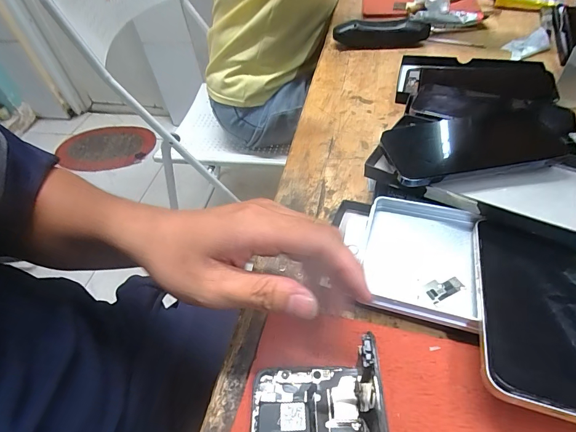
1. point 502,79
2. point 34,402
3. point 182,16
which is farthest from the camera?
point 182,16

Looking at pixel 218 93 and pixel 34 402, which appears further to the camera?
pixel 218 93

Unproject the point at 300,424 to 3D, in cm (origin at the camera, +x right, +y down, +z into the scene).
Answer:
(0.7, 13.0, 21.9)

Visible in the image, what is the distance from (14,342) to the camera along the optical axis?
0.900 feet

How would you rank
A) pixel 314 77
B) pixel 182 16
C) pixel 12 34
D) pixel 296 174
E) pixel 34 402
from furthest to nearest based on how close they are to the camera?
pixel 12 34 > pixel 182 16 > pixel 314 77 > pixel 296 174 > pixel 34 402

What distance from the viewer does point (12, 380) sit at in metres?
0.261

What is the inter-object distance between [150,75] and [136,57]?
84 millimetres

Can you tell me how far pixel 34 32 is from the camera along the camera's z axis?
1.442 m

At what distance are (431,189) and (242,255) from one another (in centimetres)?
18.1

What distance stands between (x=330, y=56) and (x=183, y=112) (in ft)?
3.867

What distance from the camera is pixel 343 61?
54.3 centimetres

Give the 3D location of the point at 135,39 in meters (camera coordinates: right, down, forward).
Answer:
(-0.595, -0.692, 1.382)

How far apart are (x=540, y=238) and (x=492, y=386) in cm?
13.1

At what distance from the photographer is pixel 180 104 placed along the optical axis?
5.104ft

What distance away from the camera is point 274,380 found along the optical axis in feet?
0.782

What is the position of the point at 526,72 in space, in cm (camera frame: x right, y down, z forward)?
(29.0, -17.5, 42.9)

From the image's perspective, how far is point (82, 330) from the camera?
370 mm

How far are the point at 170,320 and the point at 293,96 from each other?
0.511 meters

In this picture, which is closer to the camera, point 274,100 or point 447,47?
point 447,47

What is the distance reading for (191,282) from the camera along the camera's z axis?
0.212m

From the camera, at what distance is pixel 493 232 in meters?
0.295

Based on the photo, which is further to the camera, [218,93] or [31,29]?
[31,29]

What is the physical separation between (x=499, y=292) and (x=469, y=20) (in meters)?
0.422
